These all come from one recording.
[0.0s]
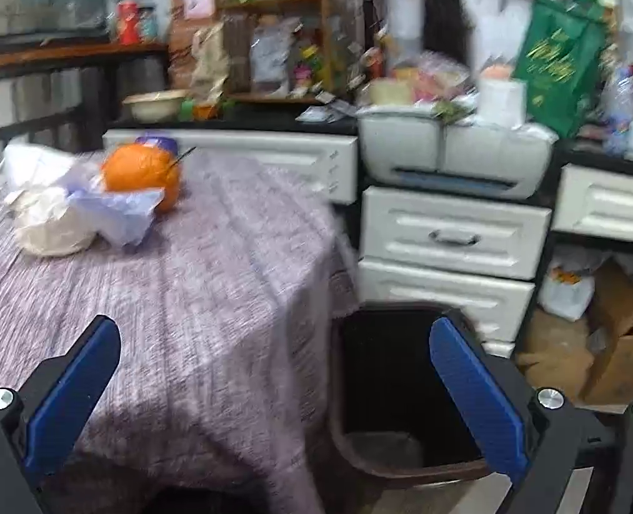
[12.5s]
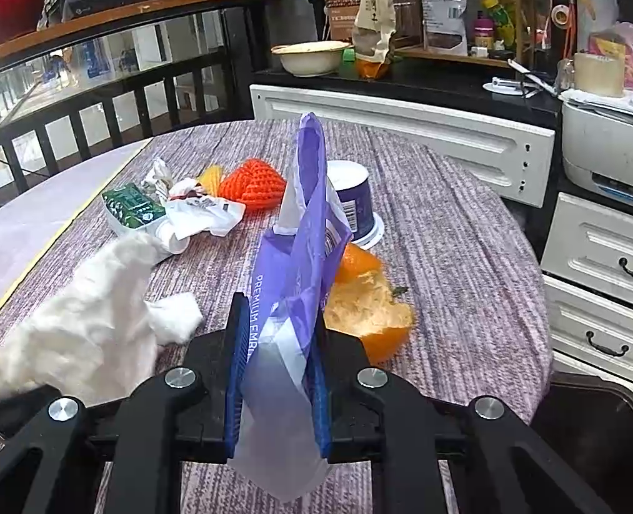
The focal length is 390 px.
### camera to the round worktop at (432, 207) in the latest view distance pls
The camera is separated from the round worktop at (432, 207) in the latest view by 0.399 m.

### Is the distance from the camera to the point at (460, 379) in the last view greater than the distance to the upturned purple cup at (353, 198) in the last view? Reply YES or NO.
NO

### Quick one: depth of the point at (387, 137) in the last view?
From the lens, the point at (387, 137) in the last view is about 0.566 m away.

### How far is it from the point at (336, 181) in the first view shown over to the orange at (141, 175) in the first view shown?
The 3D distance between the point at (336, 181) in the first view shown and the orange at (141, 175) in the first view shown comes to 0.543 m.

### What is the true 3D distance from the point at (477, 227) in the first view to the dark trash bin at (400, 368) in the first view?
Going straight from the point at (477, 227) in the first view to the dark trash bin at (400, 368) in the first view covers 0.384 m.

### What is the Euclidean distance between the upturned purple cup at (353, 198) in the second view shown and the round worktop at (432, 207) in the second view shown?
distance from the upturned purple cup at (353, 198) in the second view shown to the round worktop at (432, 207) in the second view shown is roughly 0.114 m

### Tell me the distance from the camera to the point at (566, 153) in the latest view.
Along the camera's viewing axis, the point at (566, 153) in the latest view is 0.536 m out.

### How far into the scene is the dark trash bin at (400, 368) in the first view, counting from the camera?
The distance from the camera to the dark trash bin at (400, 368) in the first view is 0.613 m.

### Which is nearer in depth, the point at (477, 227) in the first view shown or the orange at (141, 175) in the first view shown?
Depth-wise, of the point at (477, 227) in the first view shown and the orange at (141, 175) in the first view shown, the nearer is the orange at (141, 175) in the first view shown.

